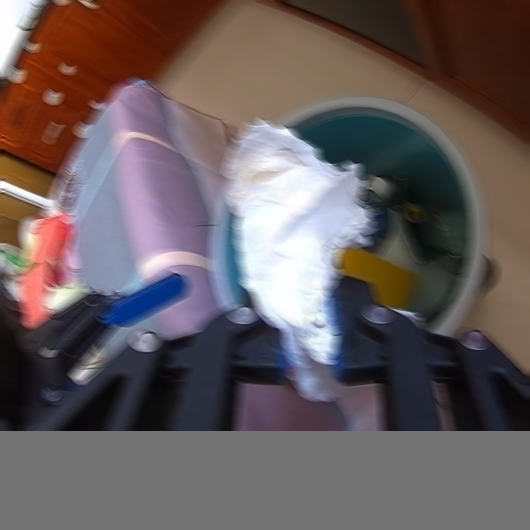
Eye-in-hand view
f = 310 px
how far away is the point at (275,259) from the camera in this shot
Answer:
The point at (275,259) has a depth from the camera of 9.3 cm.
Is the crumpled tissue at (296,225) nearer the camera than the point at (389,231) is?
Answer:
yes
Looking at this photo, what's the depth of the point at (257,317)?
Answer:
The point at (257,317) lies at roughly 8.5 cm from the camera.
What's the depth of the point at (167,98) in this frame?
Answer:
Looking through the camera, the point at (167,98) is about 55.6 cm away.
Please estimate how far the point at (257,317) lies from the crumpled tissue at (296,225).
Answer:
The 3D distance between the point at (257,317) and the crumpled tissue at (296,225) comes to 3.1 cm.
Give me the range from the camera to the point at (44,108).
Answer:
The distance from the camera to the point at (44,108) is 113.8 cm.
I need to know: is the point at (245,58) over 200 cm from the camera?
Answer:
no
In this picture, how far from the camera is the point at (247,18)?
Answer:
From the viewpoint of this photo, the point at (247,18) is 116.2 cm away.
